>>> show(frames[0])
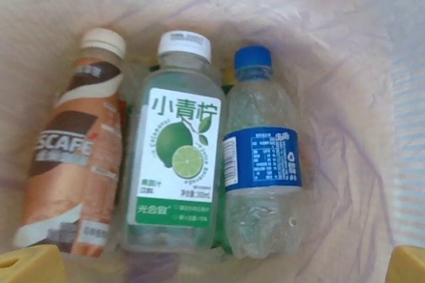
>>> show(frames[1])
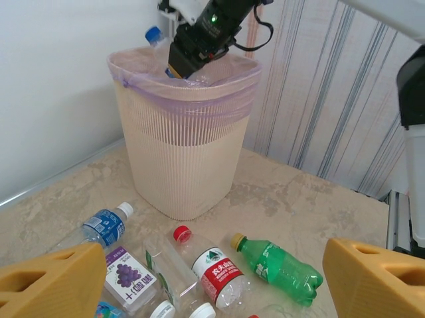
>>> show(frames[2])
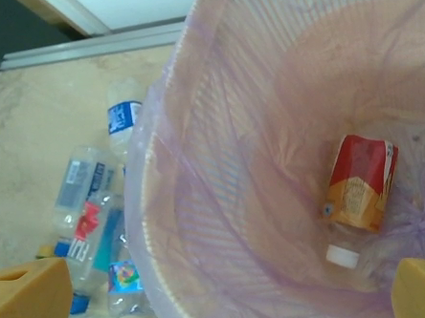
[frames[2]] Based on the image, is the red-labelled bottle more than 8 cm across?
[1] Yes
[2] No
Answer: 2
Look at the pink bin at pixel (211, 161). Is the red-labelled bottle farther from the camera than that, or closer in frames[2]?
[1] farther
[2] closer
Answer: 1
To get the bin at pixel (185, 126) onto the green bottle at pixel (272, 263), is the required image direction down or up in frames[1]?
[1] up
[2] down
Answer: 2
